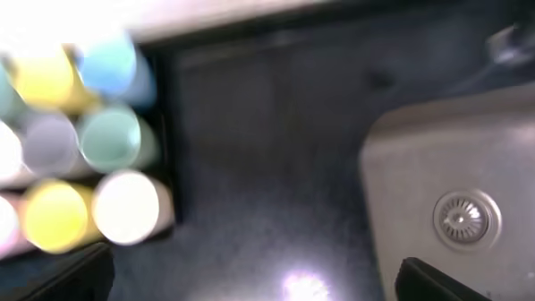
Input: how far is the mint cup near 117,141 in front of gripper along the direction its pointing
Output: About 23.6cm.
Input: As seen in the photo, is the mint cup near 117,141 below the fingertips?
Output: No.
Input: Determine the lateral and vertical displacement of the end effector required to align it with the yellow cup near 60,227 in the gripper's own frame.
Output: Shift 22.4cm to the left and 14.4cm down.
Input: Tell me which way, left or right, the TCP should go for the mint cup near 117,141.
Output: Easy: left.
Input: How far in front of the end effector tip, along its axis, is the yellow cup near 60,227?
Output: It's 18.3cm.
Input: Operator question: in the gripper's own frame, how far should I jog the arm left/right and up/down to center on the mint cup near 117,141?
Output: Move the gripper 16.3cm to the left and 6.1cm down.
